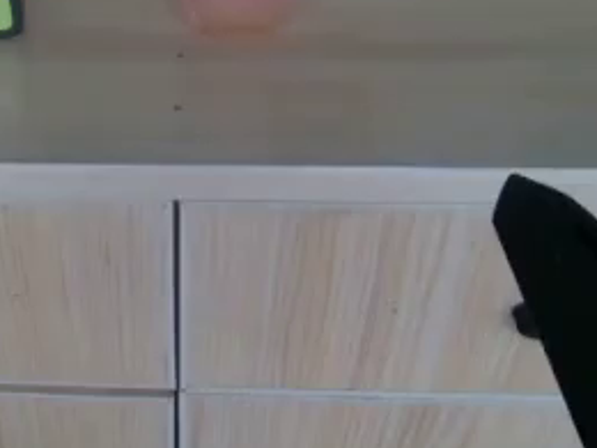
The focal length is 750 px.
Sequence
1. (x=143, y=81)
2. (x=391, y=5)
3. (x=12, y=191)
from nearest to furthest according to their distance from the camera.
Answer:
(x=12, y=191) → (x=143, y=81) → (x=391, y=5)

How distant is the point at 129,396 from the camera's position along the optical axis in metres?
0.410

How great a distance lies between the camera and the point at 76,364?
387mm

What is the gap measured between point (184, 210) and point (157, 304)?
6.5cm

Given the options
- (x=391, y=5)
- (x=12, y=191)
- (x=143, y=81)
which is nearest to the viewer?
(x=12, y=191)

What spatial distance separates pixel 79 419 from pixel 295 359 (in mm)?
130

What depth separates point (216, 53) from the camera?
1.302 feet

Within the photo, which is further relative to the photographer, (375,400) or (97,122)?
(375,400)

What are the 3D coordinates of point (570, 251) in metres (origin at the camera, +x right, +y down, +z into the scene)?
(0.036, 0.004, 0.109)

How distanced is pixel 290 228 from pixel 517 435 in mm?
213

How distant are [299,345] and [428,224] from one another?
0.333ft

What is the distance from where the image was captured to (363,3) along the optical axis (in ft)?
1.514

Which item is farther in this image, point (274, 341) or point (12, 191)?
point (274, 341)

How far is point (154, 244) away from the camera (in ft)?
1.107

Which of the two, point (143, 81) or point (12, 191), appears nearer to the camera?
point (12, 191)

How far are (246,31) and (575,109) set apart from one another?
0.552ft

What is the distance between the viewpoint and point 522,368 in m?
0.413

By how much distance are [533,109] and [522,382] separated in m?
0.146

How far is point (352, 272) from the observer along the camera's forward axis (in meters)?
0.360

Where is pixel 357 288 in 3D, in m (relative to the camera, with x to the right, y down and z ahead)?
(0.026, 0.031, 0.368)

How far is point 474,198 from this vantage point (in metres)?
0.334

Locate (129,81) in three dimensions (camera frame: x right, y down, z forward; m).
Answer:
(-0.085, -0.072, 0.371)

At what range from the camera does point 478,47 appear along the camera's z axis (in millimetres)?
423
